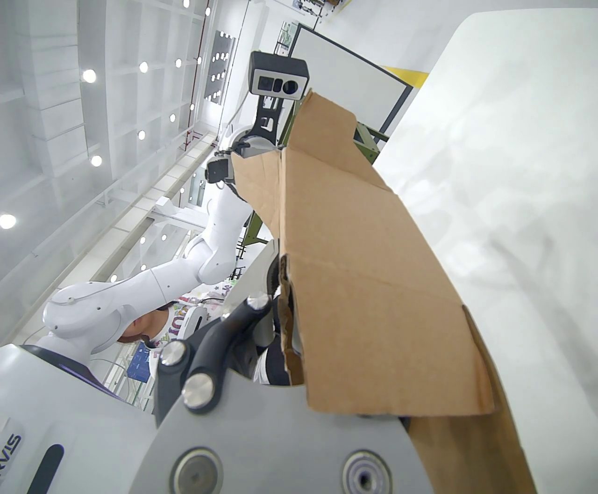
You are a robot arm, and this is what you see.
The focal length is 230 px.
In this image, the depth of the point at column 249, row 330 is roughly eight centimetres.
The Euclidean distance from the point at column 249, row 330 to the point at column 251, row 35 measures six hundred eighty-seven centimetres.
From the point at column 86, row 124 to the point at column 326, row 149 it is five hundred sixty-eight centimetres.
Subtracting the depth of the point at column 59, row 196 from that of the point at column 170, row 250 gives one hundred eighty-nine centimetres.
Comparing how far the point at column 251, row 35 and the point at column 82, row 176 are from the camera, the nearer is the point at column 82, row 176.
Taking depth into account, the point at column 170, row 250 and the point at column 82, row 176 are two hundred thirty-one centimetres apart.
The point at column 326, row 149 sits twelve centimetres from the camera.
